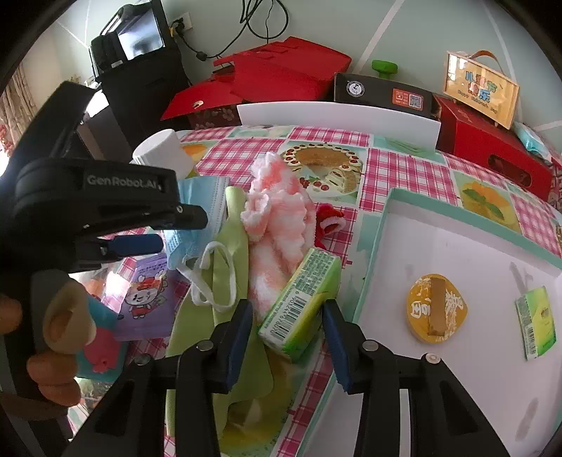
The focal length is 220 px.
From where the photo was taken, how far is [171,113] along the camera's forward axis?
47.2 cm

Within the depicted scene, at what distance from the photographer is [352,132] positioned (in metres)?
0.29

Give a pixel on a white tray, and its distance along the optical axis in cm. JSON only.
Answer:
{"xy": [457, 246], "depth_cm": 15.7}

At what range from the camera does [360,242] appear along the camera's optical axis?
0.595 feet

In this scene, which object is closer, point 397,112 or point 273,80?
point 397,112

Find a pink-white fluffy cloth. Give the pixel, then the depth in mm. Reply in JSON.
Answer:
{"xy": [278, 225], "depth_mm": 147}

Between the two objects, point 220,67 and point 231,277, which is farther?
point 220,67

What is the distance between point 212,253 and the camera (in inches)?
5.56

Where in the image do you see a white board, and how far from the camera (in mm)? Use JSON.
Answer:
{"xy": [337, 120], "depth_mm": 331}

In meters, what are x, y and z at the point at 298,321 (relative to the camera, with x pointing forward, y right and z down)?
(0.104, 0.007, 0.037)

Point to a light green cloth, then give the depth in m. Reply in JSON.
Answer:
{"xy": [239, 249], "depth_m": 0.140}

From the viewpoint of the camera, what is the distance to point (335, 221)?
0.17m

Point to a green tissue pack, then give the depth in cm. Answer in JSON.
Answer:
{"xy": [302, 302], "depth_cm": 11.0}

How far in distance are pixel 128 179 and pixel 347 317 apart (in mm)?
156

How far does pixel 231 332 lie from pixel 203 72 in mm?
890

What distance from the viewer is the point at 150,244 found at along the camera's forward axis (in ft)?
0.55

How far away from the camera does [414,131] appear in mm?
284

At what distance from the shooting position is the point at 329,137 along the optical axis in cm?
28.7

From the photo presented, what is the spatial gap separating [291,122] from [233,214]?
0.32 meters

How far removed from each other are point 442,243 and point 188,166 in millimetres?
262

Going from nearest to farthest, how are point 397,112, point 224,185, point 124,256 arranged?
point 124,256, point 224,185, point 397,112

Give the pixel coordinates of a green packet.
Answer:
(536, 325)

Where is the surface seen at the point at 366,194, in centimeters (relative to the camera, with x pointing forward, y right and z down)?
(21.4, 8.7, -5.7)
